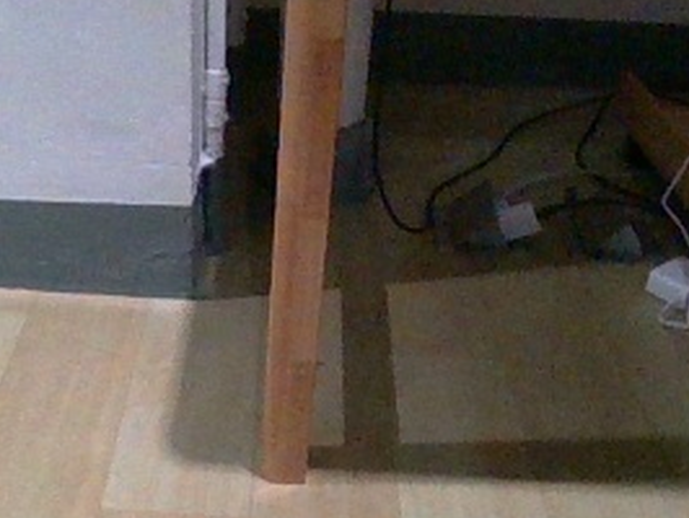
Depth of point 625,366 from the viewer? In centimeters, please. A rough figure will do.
The camera is 104 centimeters from point 625,366.
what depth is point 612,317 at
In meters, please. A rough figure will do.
1.11 meters.
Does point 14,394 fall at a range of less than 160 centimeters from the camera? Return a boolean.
true
